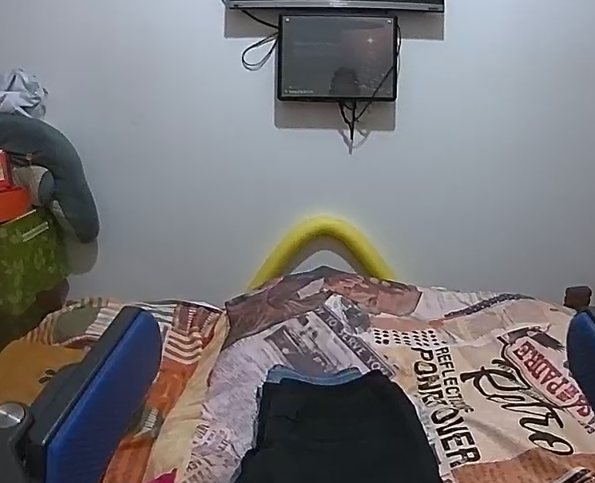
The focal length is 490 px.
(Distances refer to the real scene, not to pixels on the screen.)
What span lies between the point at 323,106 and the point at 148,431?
1.195 meters

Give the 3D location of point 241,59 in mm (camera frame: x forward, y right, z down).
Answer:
(1594, -202, -613)

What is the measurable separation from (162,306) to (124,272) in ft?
2.303

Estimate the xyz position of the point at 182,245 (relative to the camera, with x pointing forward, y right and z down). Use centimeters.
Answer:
(178.5, -42.4, 2.1)

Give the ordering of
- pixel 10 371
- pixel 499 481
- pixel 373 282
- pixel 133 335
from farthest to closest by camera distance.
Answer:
pixel 373 282 > pixel 10 371 > pixel 499 481 > pixel 133 335

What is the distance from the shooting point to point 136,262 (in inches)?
71.19

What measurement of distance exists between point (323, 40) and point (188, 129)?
0.557m

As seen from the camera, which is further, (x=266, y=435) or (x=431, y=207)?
(x=431, y=207)

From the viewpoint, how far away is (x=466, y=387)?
75.3 centimetres

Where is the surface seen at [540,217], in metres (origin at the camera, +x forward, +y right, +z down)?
(1.737, 0.932, -0.075)

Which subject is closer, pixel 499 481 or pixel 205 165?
pixel 499 481

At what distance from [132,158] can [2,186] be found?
501 mm

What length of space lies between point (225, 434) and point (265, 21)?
4.389ft

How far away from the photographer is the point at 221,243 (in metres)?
1.780

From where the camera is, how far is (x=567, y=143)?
1646 millimetres

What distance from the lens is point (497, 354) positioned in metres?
0.805

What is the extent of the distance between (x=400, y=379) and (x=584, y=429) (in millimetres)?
318

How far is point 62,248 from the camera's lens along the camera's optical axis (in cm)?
175.0

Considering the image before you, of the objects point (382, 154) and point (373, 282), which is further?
point (382, 154)

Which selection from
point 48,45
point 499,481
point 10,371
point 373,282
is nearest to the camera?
point 499,481

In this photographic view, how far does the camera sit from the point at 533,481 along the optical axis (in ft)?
1.655

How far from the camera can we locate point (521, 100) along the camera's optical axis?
63.13 inches

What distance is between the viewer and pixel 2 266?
135.2 centimetres
